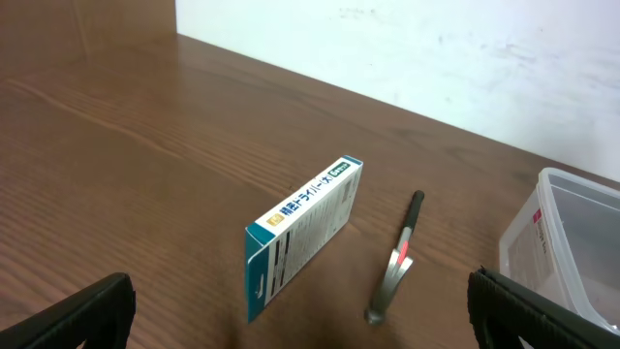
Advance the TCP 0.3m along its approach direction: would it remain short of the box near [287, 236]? nope
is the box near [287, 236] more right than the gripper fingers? nope
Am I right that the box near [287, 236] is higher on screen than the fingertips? yep
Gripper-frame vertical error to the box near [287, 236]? down: 0.063m
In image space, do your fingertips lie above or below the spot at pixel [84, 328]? above
